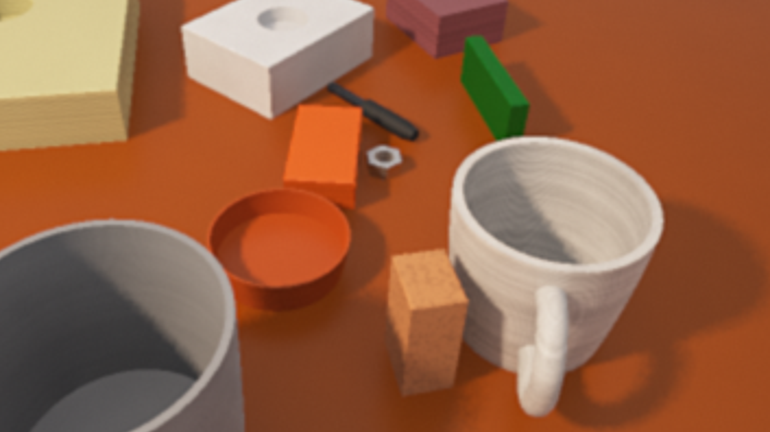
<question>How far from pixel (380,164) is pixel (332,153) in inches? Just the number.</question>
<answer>1</answer>
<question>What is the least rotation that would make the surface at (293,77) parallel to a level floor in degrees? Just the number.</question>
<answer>90</answer>
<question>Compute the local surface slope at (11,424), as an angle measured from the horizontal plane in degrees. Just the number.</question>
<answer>88</answer>
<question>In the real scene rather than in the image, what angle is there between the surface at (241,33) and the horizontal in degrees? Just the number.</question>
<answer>0</answer>
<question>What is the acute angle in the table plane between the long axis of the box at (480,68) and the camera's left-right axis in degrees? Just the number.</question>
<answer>76</answer>
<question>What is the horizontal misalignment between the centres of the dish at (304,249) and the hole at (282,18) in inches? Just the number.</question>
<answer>7</answer>
